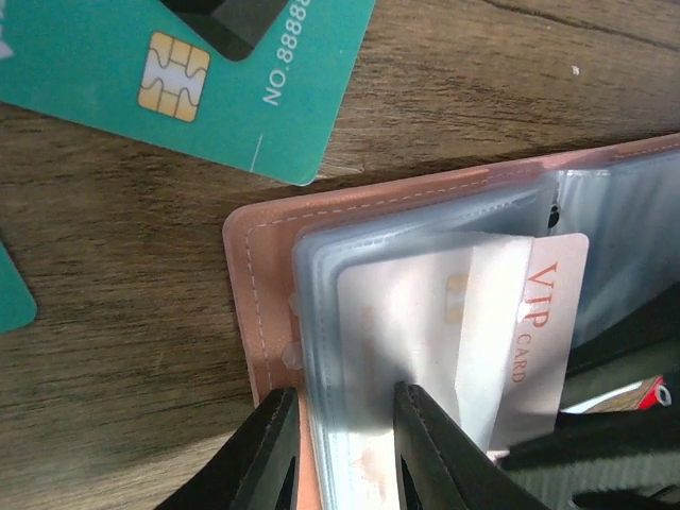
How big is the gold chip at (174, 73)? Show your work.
Actual size ≈ 1.1 cm
Edges: (164, 114), (182, 42)
Apparent size = √((182 − 164)² + (114 − 42)²) = 74 px
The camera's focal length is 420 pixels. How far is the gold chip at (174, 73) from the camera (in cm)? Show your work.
Depth = focal length × actual size / apparent size = 420 × 1.1 / 74 = 6.2 cm
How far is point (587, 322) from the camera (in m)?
0.116
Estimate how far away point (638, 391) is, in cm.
18.5
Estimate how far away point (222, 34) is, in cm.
6.3
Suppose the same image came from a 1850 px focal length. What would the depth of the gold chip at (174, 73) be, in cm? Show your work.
Depth = focal length × actual size / apparent size = 1850 × 1.1 / 74 = 27.5 cm
